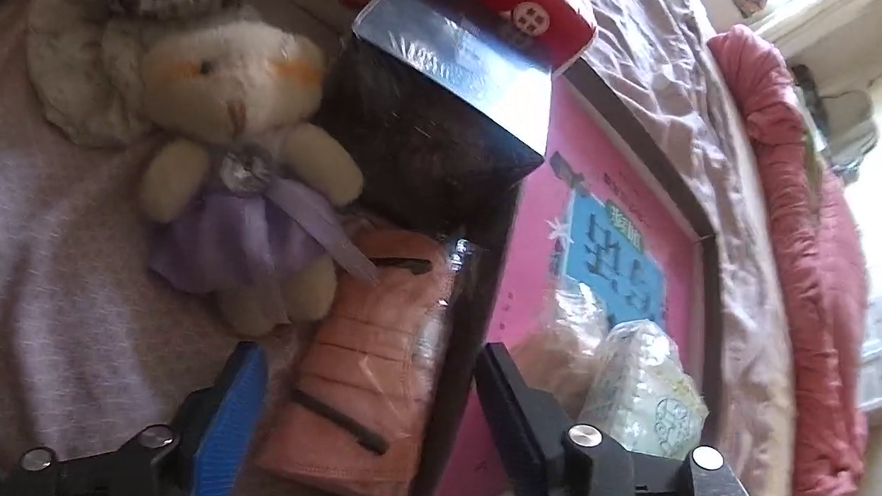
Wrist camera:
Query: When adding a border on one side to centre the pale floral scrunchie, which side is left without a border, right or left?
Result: Right
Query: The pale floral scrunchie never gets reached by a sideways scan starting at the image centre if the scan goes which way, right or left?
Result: Right
